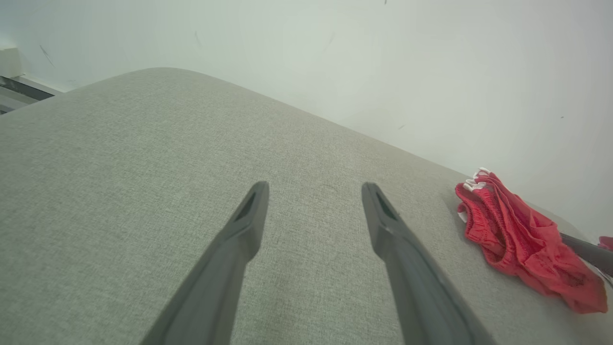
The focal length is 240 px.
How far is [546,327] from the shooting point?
0.226 meters

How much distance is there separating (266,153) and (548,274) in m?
0.339

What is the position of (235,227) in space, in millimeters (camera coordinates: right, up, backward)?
(-25, -22, -81)

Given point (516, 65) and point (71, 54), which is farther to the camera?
point (71, 54)

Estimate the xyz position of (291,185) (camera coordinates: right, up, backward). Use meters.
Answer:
(-0.017, -0.024, -0.257)

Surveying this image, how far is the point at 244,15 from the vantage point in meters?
0.545

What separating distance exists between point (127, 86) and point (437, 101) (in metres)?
0.660

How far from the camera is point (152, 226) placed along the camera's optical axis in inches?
7.12

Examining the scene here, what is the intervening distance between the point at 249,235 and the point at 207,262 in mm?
17

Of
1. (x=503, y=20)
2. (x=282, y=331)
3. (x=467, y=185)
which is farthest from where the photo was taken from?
(x=503, y=20)

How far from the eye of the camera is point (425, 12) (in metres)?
0.505

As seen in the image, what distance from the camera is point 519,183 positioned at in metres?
0.698

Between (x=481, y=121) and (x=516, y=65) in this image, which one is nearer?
(x=516, y=65)

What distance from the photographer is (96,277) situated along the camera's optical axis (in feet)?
0.478

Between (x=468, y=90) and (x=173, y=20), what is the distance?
75.7cm

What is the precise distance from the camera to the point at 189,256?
17.4 cm

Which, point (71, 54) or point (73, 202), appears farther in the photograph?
point (71, 54)

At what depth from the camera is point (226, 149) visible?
27.2 cm

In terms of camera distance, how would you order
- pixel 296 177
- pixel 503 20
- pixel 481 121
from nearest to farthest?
pixel 296 177 < pixel 503 20 < pixel 481 121

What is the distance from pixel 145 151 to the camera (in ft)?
0.770

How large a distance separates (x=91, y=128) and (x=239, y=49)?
1.415ft

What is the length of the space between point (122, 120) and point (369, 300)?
32.0cm

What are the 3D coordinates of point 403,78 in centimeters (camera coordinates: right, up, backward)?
(23.9, 21.3, -57.9)
